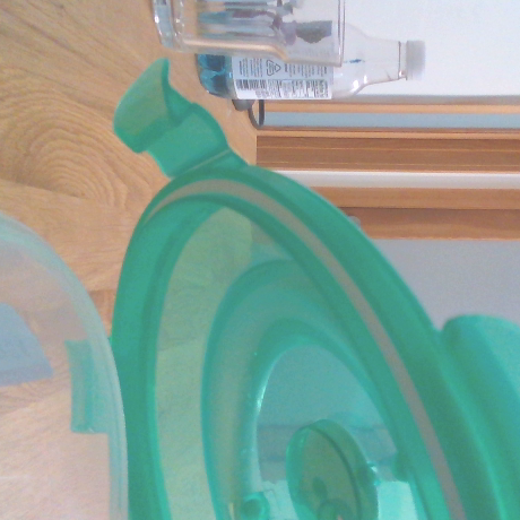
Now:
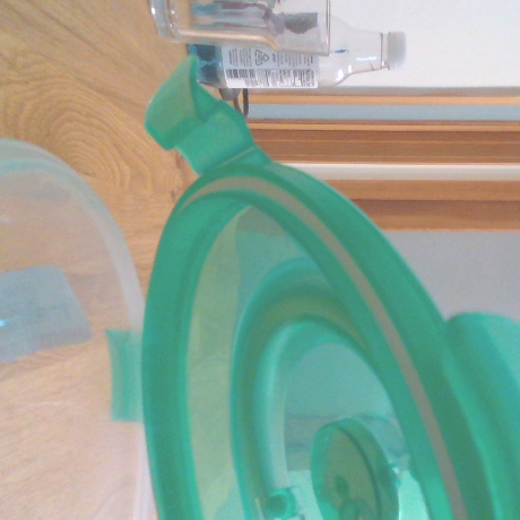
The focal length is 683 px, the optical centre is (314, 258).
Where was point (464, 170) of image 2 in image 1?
[488, 178]
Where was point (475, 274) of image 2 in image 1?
[499, 284]
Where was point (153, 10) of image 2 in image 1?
[156, 19]
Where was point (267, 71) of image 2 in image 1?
[279, 82]
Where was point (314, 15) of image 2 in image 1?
[329, 23]
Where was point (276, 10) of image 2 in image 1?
[287, 19]
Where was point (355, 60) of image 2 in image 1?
[371, 70]
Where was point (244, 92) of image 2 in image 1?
[260, 102]
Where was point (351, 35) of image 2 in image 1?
[367, 44]
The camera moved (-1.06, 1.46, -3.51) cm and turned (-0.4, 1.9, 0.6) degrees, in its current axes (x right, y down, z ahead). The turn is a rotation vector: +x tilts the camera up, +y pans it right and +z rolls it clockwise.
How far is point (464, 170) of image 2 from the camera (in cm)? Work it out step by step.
Match in image 1: (488, 178)
Lens distortion: small
Corrected for the turn = (488, 178) rotated by (0.4, -1.9, -0.6) degrees = (463, 172)
Disparity in y = 172 - 170 = 2 px, too small to triangulate
Estimated depth: about 290.3 cm
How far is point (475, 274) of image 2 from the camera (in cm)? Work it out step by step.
Match in image 1: (499, 284)
Lens distortion: small
Corrected for the turn = (499, 284) rotated by (0.4, -1.9, -0.6) degrees = (475, 277)
Disparity in y = 277 - 274 = 3 px, too small to triangulate
Estimated depth: about 324.6 cm
